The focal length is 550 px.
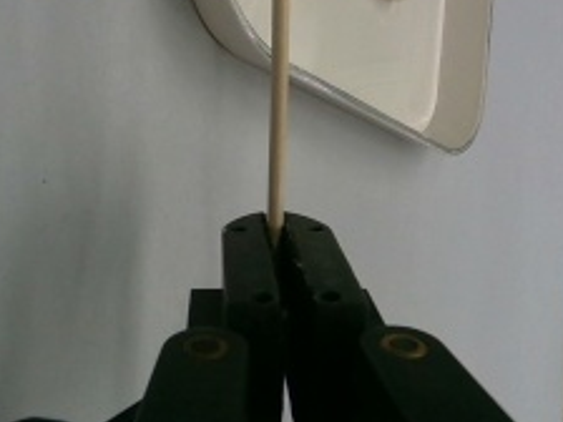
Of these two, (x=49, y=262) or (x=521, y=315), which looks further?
(x=521, y=315)

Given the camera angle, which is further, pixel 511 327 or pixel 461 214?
pixel 511 327

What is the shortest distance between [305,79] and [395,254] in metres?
0.097

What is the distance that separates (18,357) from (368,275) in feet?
0.421

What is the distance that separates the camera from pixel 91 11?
0.380 ft

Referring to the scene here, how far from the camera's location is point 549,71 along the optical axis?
1.161 feet

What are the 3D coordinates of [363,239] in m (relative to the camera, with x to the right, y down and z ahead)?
(0.029, 0.010, 0.198)

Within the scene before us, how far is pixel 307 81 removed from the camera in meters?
0.144

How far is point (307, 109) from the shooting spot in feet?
0.571

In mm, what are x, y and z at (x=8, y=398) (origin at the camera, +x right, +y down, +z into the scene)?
(-53, 37, 101)

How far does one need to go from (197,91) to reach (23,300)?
6.7 centimetres

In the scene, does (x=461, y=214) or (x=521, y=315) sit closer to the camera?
(x=461, y=214)

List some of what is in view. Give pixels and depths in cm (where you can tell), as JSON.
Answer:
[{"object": "tray", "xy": [461, 36], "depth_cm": 23.4}, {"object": "thin wooden skewer", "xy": [275, 84]}]

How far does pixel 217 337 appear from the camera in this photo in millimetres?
69

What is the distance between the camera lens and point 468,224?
26.6 cm

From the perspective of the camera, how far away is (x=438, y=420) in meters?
0.057

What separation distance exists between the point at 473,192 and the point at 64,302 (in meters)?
0.212

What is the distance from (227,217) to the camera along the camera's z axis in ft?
0.482
